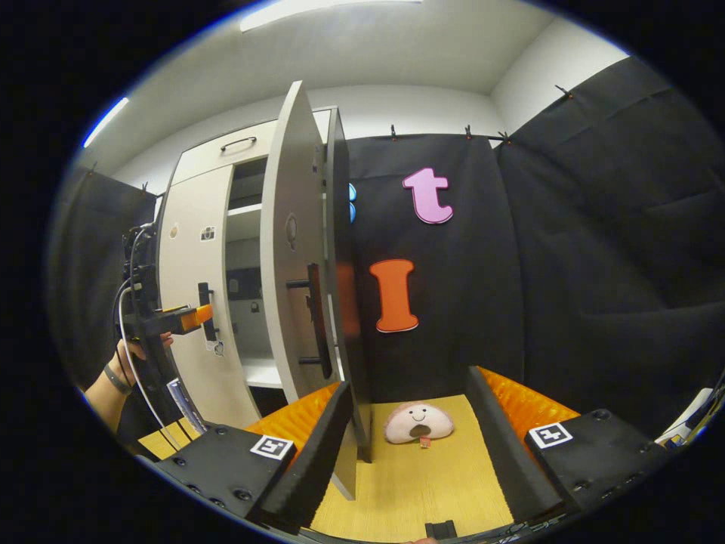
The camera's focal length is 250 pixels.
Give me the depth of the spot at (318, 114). 527 millimeters.
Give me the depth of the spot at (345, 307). 541 millimeters.
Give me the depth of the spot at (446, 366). 882 millimeters.
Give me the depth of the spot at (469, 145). 968 millimeters.
